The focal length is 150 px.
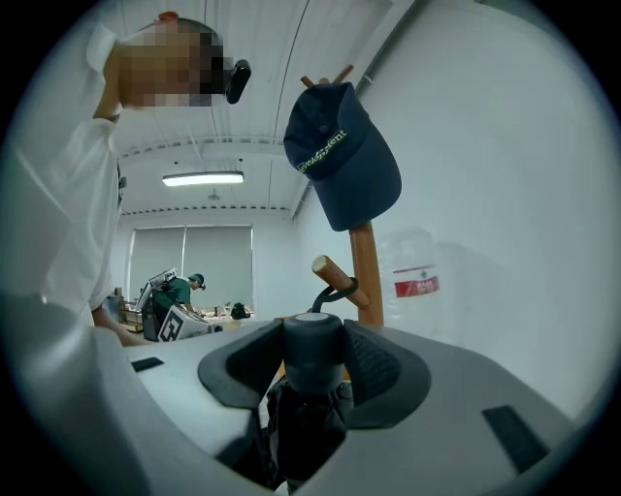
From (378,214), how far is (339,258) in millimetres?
1479

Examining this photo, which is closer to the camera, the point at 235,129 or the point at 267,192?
the point at 235,129

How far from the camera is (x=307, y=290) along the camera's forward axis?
277.6cm

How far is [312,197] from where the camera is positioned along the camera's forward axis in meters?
2.504

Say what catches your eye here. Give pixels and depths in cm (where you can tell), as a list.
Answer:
- peg [335, 274]: 11.6 cm
- folded umbrella [302, 426]
- stand [366, 276]: 16.5 cm

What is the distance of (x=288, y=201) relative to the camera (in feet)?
11.241

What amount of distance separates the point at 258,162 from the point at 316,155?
239.4 cm

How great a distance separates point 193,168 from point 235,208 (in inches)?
65.87

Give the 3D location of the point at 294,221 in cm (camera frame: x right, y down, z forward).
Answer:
(-45.0, -69.8, 376.5)

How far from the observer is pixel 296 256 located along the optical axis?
357.9cm

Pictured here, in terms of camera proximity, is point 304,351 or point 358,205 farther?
point 358,205

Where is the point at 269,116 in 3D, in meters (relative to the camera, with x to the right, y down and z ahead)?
(-0.494, -1.534, 1.330)

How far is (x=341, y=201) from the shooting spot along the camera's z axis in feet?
0.590

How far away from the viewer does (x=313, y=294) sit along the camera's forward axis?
2.404 m

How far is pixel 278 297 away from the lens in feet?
10.748

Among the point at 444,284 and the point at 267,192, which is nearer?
the point at 444,284

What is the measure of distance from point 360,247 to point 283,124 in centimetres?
202.8

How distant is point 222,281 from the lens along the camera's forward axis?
3148 millimetres
